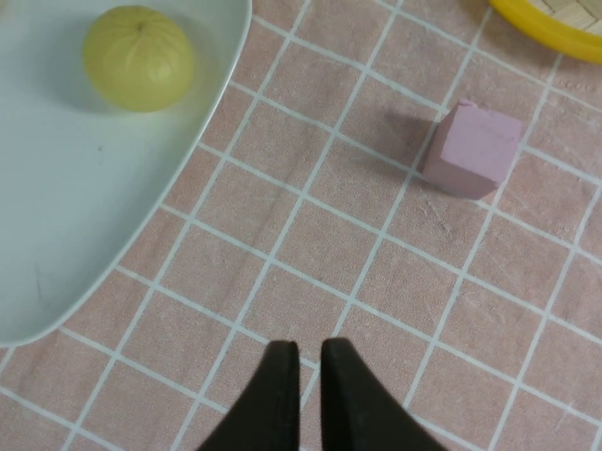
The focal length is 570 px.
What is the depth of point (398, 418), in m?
0.08
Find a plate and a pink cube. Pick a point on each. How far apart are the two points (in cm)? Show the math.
Plate: pixel (24, 174), depth ≈ 31.1 cm
Pink cube: pixel (473, 149), depth ≈ 28.8 cm
Offset in the image plane ≈ 23.7 cm
Depth offset = 31.1 − 28.8 = 2.3 cm
Straight-line distance = √(offset in the image plane² + depth offset²) = √(23.7² + 2.3²) = 23.8 cm
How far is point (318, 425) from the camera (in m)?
0.30
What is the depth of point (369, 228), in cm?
31.6
